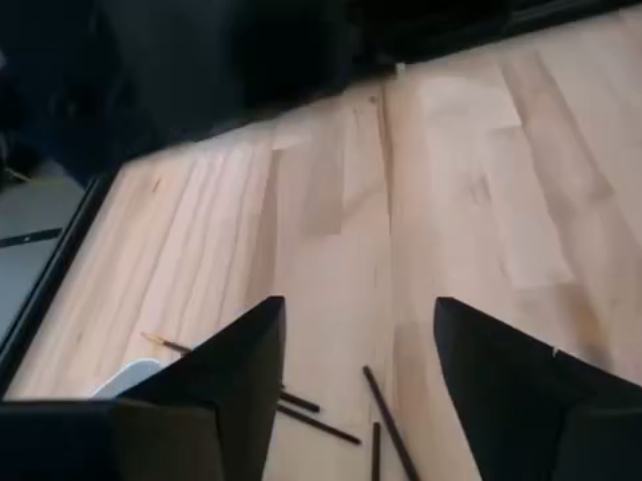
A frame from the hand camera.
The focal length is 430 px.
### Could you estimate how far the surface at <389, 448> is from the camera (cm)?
28.2 cm

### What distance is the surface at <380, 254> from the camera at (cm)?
38.5 cm

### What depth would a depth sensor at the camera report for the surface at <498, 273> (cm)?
33.7 cm

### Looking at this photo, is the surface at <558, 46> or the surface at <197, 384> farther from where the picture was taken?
The surface at <558, 46>

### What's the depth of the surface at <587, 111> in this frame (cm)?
41.5 cm

